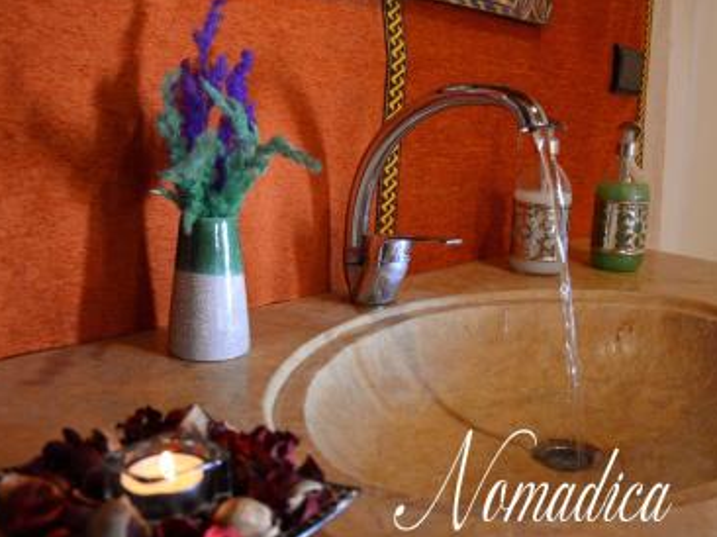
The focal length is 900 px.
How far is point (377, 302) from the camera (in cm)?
77.8
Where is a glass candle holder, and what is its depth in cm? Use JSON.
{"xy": [171, 475], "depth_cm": 42.5}
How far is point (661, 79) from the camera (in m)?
1.255
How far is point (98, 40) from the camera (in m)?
0.625
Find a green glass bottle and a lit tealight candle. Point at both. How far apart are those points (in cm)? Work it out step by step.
Green glass bottle: pixel (621, 210), depth ≈ 94.9 cm
Lit tealight candle: pixel (163, 475), depth ≈ 42.5 cm
Offset across the image ≈ 35.5 cm
Depth offset = 94.9 - 42.5 = 52.4 cm
Total distance = √(offset across the image² + depth offset²) = √(35.5² + 52.4²) = 63.3 cm
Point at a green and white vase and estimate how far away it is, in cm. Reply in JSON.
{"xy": [210, 294], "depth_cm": 61.8}
